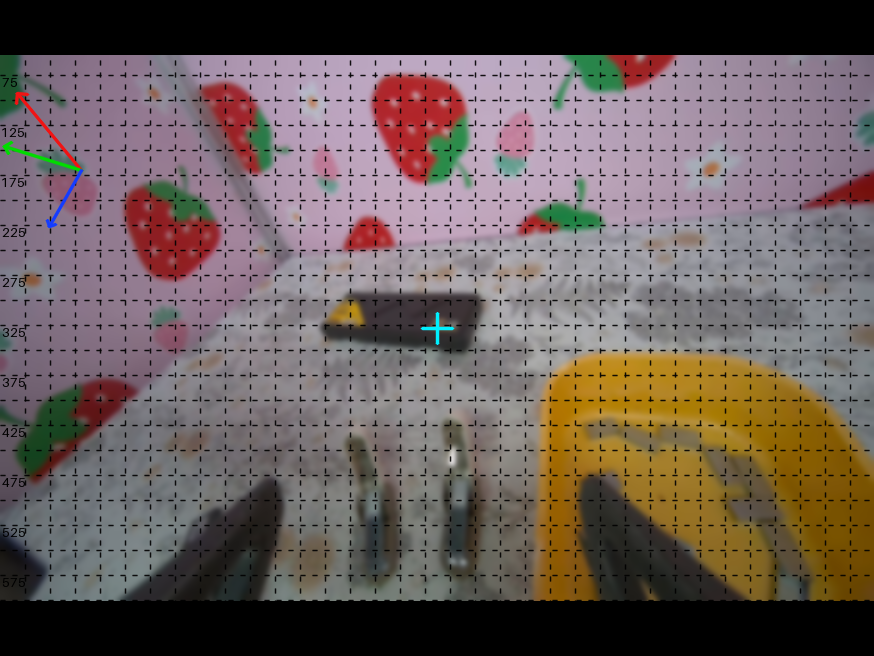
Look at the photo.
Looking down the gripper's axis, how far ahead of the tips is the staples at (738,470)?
Looks like 8.8 centimeters.
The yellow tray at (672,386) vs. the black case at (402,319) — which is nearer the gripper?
That would be the yellow tray.
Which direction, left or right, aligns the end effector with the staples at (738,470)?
Easy: right.
